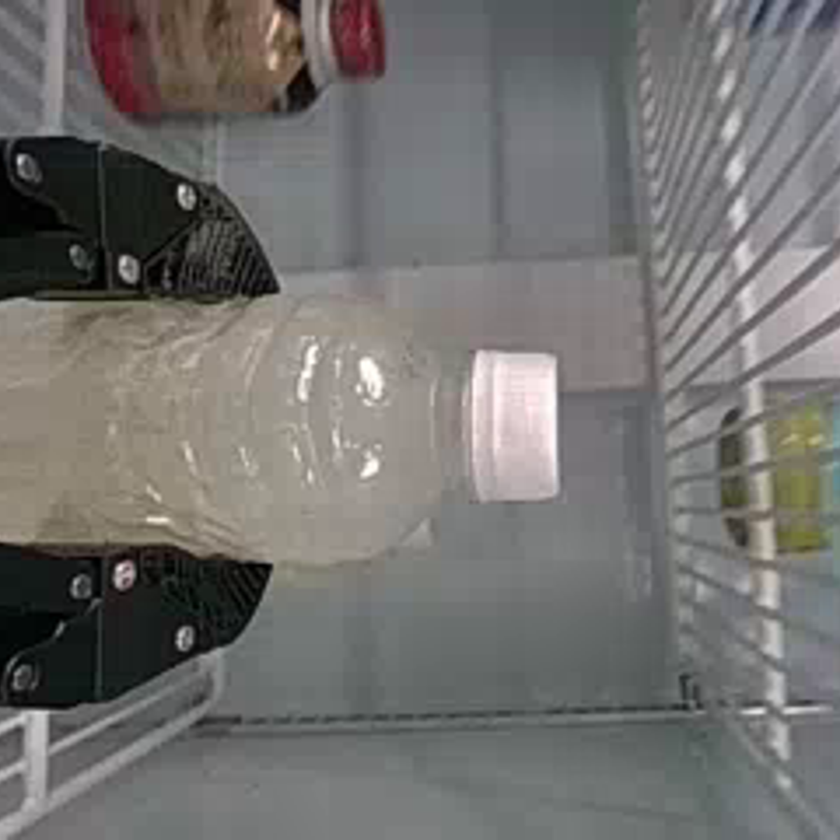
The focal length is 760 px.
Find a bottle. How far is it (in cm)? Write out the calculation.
Pixel: (194, 57)
Edge pixels: (96, 59), (383, 59)
Size in pixels = 383 - 96 = 287 px
Real size ~ 13.0 cm
Depth = focal length * real size / size in pixels = 760 * 13.0 / 287 = 34.4 cm
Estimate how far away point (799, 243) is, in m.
0.48
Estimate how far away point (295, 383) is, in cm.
14.2
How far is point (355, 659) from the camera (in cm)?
47.6
